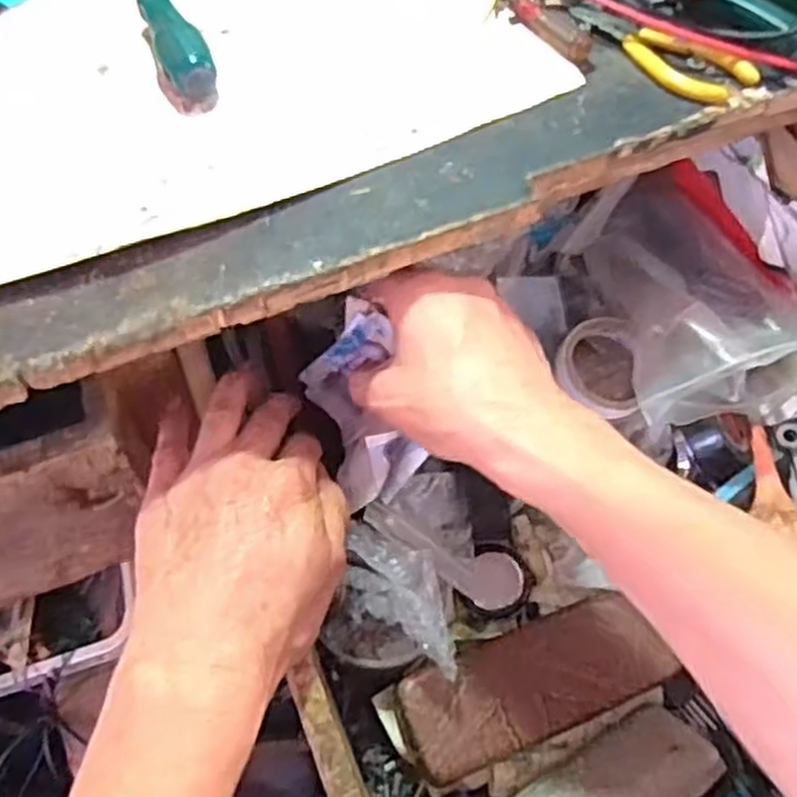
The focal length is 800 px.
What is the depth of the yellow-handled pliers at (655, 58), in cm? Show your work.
Edge pixels: (572, 14), (762, 76)
Actual size parallel to the image plane ≈ 10.9 cm
Size in pixels = sqrt((762 - 572)^2 + (76 - 14)^2) = 200 px
Depth = focal length * actual size / size in pixels = 800 * 10.9 / 200 = 43.6 cm
